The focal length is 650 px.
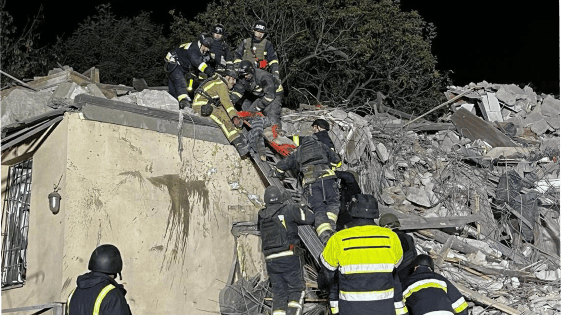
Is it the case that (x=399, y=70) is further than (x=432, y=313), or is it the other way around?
(x=399, y=70)

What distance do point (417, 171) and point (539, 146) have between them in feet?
11.0

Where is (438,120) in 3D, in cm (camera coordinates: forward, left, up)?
(1393, -336, 79)

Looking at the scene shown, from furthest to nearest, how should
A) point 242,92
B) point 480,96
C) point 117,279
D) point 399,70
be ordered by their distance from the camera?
1. point 399,70
2. point 480,96
3. point 242,92
4. point 117,279

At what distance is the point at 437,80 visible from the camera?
17422 millimetres

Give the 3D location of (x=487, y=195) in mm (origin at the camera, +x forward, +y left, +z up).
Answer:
(10500, -3328, -604)

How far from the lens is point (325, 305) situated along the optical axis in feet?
27.3

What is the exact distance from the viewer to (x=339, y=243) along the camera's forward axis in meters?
6.01

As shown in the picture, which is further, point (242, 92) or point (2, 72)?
point (242, 92)

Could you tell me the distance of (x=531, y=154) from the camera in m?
11.8

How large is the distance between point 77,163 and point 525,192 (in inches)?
272

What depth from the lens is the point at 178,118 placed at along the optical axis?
920cm

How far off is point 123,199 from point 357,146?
3.94 meters

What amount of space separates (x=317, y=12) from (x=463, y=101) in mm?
4137

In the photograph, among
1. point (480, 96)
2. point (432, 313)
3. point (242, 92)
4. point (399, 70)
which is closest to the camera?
point (432, 313)

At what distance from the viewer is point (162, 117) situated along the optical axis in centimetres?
905

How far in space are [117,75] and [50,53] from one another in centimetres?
210

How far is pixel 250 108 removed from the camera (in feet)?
36.8

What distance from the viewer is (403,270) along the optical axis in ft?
22.2

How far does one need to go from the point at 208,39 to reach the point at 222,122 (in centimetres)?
230

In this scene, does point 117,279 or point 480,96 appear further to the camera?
point 480,96

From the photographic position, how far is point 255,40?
38.7 ft

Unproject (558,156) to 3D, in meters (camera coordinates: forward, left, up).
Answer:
(11.73, -4.99, 0.03)
